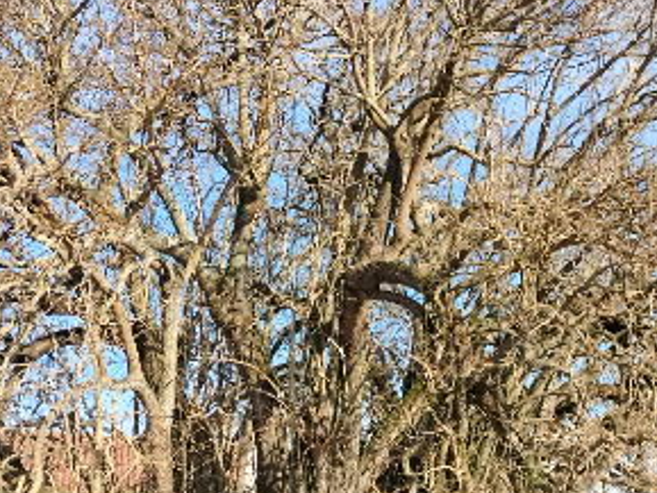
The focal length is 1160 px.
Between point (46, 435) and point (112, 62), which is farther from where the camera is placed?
point (112, 62)

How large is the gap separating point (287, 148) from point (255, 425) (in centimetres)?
369

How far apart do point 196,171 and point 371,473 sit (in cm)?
487

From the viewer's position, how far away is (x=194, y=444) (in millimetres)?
14475

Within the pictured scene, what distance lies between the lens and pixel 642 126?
1458cm

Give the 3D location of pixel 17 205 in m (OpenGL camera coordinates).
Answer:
(-3.32, 0.42, -12.79)

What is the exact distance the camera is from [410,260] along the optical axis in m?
13.9

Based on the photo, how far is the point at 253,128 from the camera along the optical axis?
599 inches

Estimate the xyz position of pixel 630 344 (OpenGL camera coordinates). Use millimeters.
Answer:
(3531, -1135, -13238)

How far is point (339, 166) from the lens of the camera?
15206 mm

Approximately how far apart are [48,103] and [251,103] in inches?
110

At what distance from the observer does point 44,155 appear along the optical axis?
13391mm

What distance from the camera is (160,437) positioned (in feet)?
43.4

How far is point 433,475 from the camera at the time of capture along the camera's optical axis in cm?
1313

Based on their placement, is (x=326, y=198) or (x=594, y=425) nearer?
(x=594, y=425)

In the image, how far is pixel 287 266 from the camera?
49.9ft

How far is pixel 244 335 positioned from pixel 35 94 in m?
3.65

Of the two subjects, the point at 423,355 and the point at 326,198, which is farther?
the point at 326,198

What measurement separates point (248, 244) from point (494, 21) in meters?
4.23

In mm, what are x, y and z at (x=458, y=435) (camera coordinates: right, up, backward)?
(1468, -2141, -12956)

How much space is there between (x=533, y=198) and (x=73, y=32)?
19.6 ft
